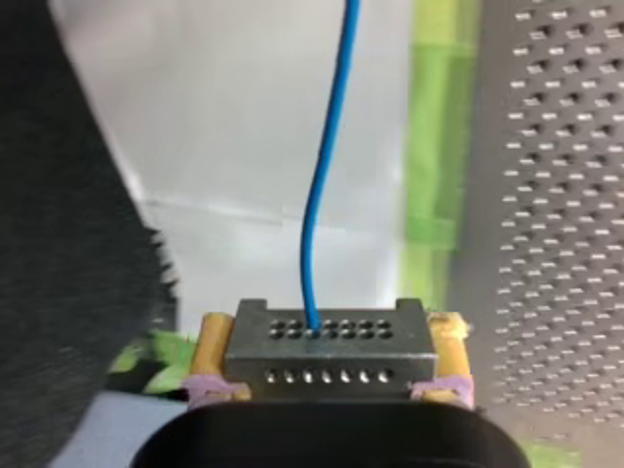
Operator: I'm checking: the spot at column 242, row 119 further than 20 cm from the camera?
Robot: Yes
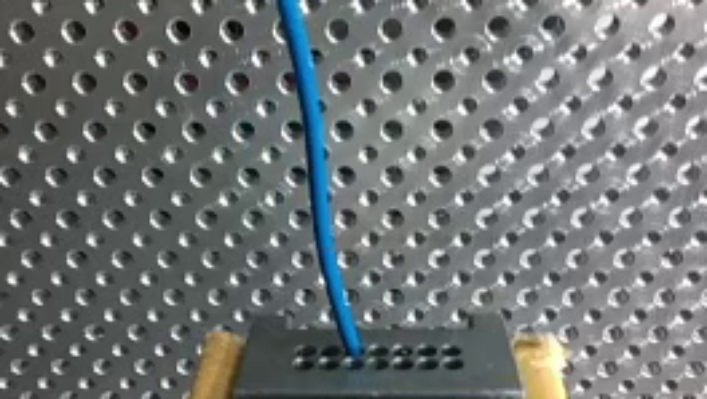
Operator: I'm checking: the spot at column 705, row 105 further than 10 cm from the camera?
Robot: Yes
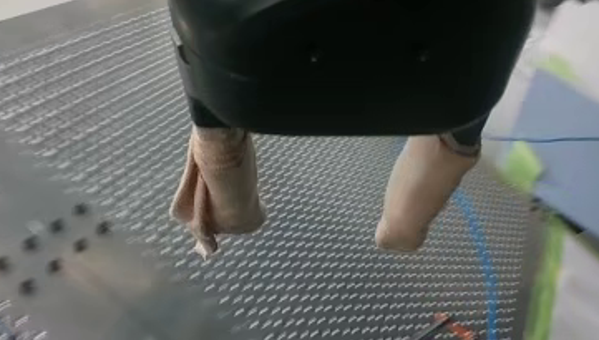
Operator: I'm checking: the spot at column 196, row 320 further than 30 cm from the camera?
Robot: Yes
